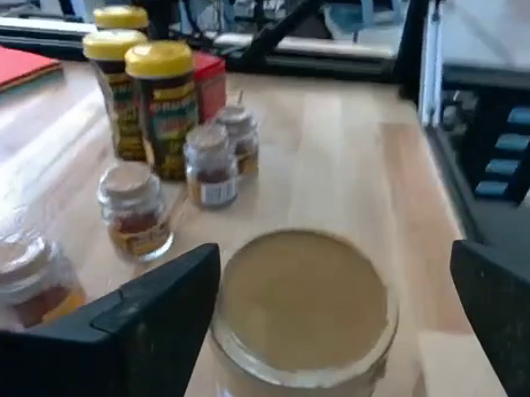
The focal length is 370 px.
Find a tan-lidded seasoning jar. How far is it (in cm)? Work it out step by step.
Position in the image: (134, 209)
Endpoints: (119, 163), (151, 260)
Size in pixels = sqrt((151 - 119)**2 + (260 - 163)**2) = 102 px
Physical size ~ 6.9 cm
Depth = focal length * physical size / size in pixels = 370 * 6.9 / 102 = 25.0 cm
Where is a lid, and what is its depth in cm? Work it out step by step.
Position in the image: (107, 43)
Endpoints: (84, 45), (134, 45)
Size in pixels = 134 - 84 = 50 px
Physical size ~ 3.7 cm
Depth = focal length * physical size / size in pixels = 370 * 3.7 / 50 = 27.4 cm
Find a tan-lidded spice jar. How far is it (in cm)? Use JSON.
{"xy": [25, 278], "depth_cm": 17.9}
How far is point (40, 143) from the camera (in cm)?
36.4
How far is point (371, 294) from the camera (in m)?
0.116
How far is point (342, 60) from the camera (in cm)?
54.0
